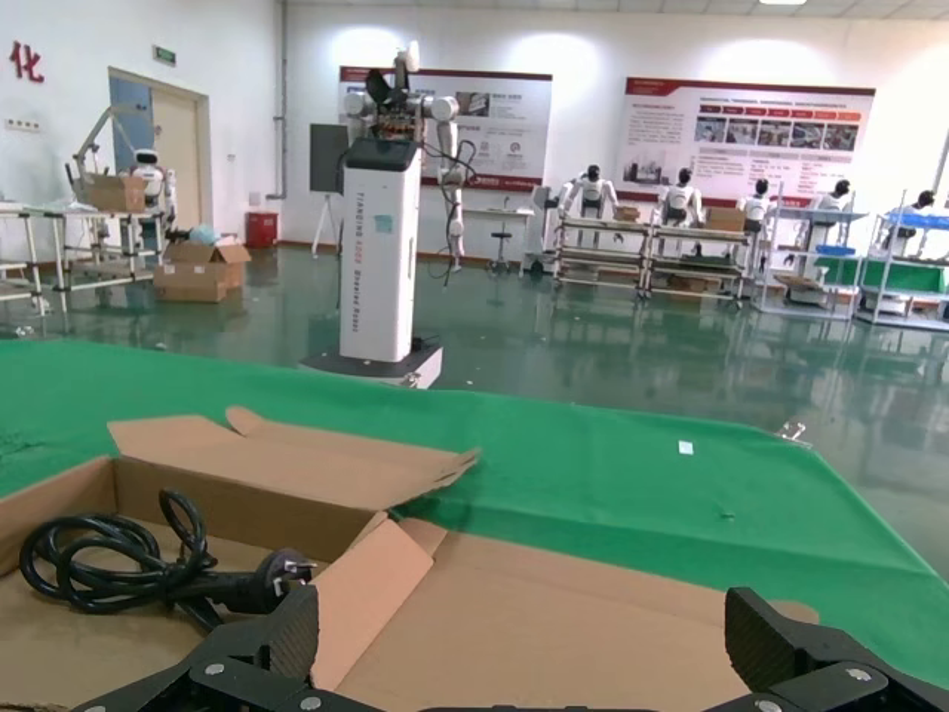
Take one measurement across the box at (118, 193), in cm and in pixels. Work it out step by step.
Real span ≈ 55.1 cm
Edges: (75, 191), (143, 195)
Span in pixels = √((143 − 75)² + (195 − 191)²) = 68 px
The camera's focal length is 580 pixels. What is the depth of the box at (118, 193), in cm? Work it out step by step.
Distance from the camera = focal length × real span / span in pixels = 580 × 55.1 / 68 = 470.0 cm
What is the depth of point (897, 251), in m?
5.128
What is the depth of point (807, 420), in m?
3.083
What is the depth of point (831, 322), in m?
5.347
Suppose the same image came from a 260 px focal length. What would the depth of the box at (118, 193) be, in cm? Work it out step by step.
Distance from the camera = focal length × real span / span in pixels = 260 × 55.1 / 68 = 210.7 cm
